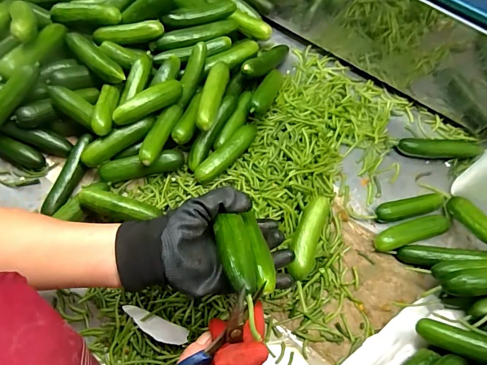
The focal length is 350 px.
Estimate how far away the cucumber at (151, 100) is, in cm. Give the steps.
Endpoints: (112, 122), (181, 84)
True span ≈ 10.5 cm
Span in pixels = √((181 - 112)² + (122 - 84)²) = 79 px
Distance from the camera = focal length × true span / span in pixels = 350 × 10.5 / 79 = 46.5 cm
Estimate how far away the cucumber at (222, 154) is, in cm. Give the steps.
Endpoints: (196, 181), (256, 128)
True span ≈ 11.2 cm
Span in pixels = √((256 - 196)² + (181 - 128)²) = 80 px
Distance from the camera = focal length × true span / span in pixels = 350 × 11.2 / 80 = 49.0 cm
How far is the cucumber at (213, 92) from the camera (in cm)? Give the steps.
Endpoints: (223, 62), (199, 130)
True span ≈ 10.0 cm
Span in pixels = √((223 - 199)² + (130 - 62)²) = 72 px
Distance from the camera = focal length × true span / span in pixels = 350 × 10.0 / 72 = 48.6 cm
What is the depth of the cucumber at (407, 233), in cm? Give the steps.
Endpoints: (373, 246), (450, 219)
True span ≈ 11.4 cm
Span in pixels = √((450 - 373)² + (246 - 219)²) = 82 px
Distance from the camera = focal length × true span / span in pixels = 350 × 11.4 / 82 = 48.7 cm
